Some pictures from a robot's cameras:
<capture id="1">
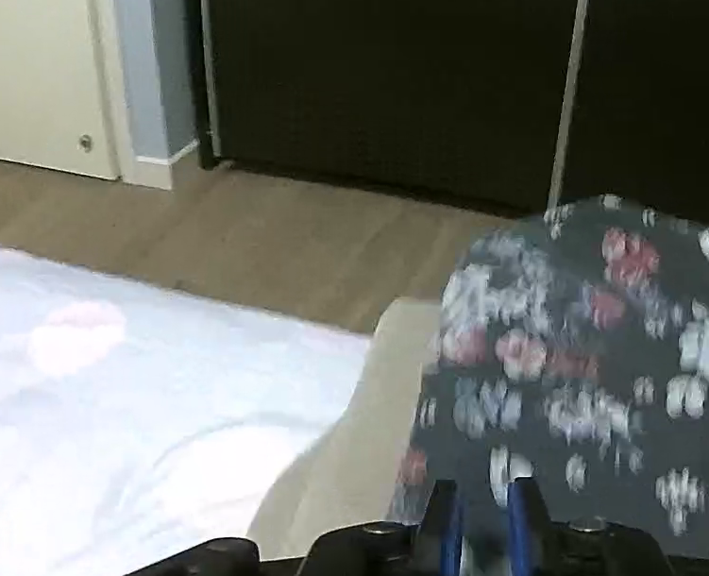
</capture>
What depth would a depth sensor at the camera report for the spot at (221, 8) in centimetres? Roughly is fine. about 138 centimeters
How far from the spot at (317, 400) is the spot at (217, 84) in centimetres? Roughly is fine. about 127 centimeters
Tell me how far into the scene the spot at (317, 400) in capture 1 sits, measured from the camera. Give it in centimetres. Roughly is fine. about 36 centimeters
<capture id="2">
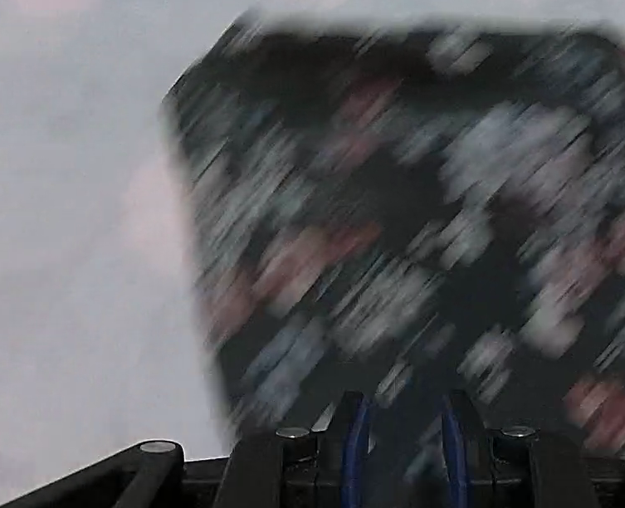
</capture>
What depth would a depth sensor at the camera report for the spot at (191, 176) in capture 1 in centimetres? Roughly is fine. about 162 centimeters
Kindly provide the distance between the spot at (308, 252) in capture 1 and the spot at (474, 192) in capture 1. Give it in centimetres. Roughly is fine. about 34 centimeters
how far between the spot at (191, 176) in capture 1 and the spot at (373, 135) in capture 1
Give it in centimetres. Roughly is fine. about 48 centimeters
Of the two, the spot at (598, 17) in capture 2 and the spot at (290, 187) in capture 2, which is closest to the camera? the spot at (290, 187) in capture 2
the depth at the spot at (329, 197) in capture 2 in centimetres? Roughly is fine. about 22 centimeters
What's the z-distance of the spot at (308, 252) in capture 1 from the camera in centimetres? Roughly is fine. about 134 centimeters
